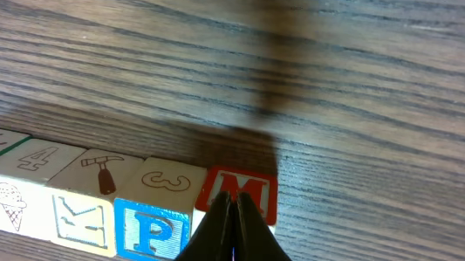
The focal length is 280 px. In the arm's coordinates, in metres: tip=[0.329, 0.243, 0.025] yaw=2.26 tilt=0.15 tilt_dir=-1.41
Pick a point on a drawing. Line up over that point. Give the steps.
Drawing: at (9, 199)
Going straight down, the gripper lands at: (241, 156)
Offset right in the image ~ -0.091 m
Offset up in the image ~ -0.010 m
Image right, in the arm's axes = (cos(yaw), sin(yaw)) = (cos(2.26), sin(2.26)) = (-0.636, 0.772)
Image up, in the arm's axes = (-sin(yaw), cos(yaw)) = (-0.772, -0.636)
Move = offset right * image right + offset up * image up = -0.091 * (-0.636, 0.772) + (-0.010) * (-0.772, -0.636) = (0.066, -0.064) m
Target = tip + move = (0.329, 0.243) + (0.066, -0.064) = (0.395, 0.179) m
Length of the move = sqrt(0.066**2 + (-0.064)**2) = 0.092 m
Lined up before the move (within 0.02 m)? 0.092 >= 0.02, so no
